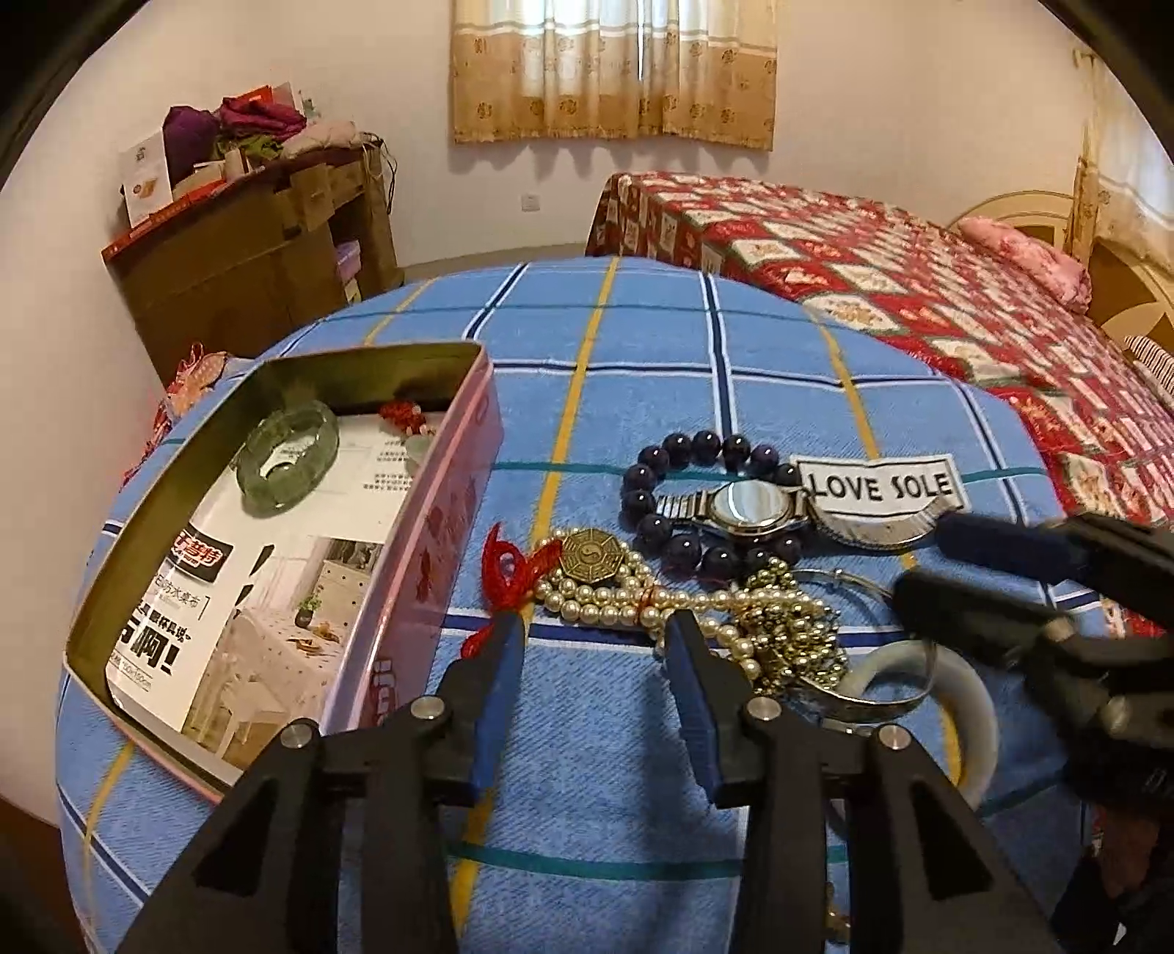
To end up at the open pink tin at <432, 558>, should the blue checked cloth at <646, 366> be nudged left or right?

Left.

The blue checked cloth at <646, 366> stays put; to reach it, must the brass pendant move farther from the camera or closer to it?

Farther.

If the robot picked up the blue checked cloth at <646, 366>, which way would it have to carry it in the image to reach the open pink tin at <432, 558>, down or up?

Down.

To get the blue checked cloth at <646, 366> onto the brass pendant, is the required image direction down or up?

Down.

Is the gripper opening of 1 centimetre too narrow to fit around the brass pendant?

Yes.

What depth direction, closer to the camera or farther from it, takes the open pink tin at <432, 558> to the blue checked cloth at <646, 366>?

Farther.

